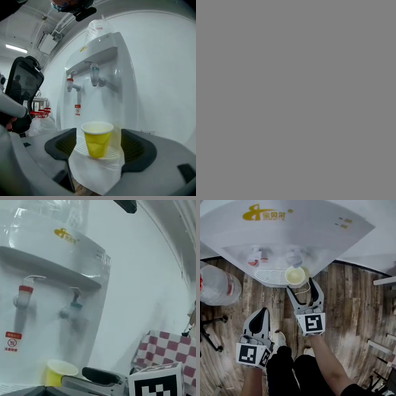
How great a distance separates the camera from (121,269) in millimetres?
851

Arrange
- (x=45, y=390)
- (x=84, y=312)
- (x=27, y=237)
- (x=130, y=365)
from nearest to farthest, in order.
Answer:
(x=45, y=390) < (x=27, y=237) < (x=84, y=312) < (x=130, y=365)

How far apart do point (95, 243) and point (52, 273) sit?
0.441ft

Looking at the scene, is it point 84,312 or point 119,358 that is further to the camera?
point 119,358

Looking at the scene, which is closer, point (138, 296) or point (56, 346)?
point (56, 346)

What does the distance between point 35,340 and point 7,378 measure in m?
0.11

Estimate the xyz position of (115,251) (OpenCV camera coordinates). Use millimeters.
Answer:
(123, -302, 827)

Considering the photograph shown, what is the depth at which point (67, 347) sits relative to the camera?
0.855ft

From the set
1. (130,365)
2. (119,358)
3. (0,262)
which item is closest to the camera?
(0,262)

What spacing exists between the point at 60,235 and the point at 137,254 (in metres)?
0.93

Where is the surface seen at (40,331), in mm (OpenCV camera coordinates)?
(-117, 69, 215)

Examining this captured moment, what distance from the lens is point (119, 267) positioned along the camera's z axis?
84.1 centimetres

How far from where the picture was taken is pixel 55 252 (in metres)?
0.22

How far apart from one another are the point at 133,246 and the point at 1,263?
102.5 cm

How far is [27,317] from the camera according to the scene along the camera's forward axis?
19.7cm

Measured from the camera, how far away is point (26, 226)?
0.18 meters

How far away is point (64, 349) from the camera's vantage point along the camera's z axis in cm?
25.3

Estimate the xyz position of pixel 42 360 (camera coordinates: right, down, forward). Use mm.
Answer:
(-117, 138, 210)

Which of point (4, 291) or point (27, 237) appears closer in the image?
point (4, 291)

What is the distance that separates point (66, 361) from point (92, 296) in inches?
6.88

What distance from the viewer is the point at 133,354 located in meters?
0.97

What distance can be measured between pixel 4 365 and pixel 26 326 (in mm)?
100

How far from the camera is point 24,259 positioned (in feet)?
0.61
